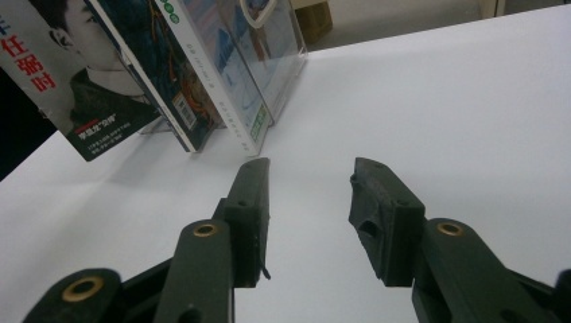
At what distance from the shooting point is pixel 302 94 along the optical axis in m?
0.352

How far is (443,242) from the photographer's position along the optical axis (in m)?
0.063

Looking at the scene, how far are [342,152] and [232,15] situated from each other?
15.7cm

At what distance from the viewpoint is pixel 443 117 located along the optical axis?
0.827 feet

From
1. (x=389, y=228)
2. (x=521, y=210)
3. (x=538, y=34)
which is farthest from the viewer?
(x=538, y=34)

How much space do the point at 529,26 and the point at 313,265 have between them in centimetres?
32.0

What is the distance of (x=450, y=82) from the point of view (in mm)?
278

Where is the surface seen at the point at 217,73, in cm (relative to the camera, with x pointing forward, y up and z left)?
(23.6, 7.2, 5.5)

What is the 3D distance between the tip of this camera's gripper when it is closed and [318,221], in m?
0.122

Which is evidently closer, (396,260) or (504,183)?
(396,260)

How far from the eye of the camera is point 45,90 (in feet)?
0.997

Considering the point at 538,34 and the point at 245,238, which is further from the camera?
the point at 538,34

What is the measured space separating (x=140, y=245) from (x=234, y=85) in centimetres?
17.6

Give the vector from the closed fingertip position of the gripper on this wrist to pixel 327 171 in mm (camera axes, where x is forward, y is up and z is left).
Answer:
(145, -2, -28)

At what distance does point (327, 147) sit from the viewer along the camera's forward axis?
277 mm

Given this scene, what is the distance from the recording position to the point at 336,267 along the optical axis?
19.8 cm

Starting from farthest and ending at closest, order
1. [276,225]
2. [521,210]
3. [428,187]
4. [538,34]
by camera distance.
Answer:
[538,34]
[276,225]
[428,187]
[521,210]

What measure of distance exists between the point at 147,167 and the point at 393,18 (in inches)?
74.07

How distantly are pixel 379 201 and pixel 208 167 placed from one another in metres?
0.265

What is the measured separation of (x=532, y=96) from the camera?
23.5cm

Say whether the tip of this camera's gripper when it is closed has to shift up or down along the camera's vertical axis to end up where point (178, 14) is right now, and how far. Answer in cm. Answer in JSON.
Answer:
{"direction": "up", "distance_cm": 10.9}

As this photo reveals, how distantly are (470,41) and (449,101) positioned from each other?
0.331 feet

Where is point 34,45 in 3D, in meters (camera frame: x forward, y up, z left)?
(0.287, 0.116, 0.248)

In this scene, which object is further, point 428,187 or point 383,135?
point 383,135

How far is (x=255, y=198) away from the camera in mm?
78

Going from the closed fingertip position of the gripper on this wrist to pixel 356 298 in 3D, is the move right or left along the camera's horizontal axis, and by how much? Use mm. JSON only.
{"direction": "right", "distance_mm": 35}

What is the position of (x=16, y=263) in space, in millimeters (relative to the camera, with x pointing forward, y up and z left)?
(329, -114, 304)
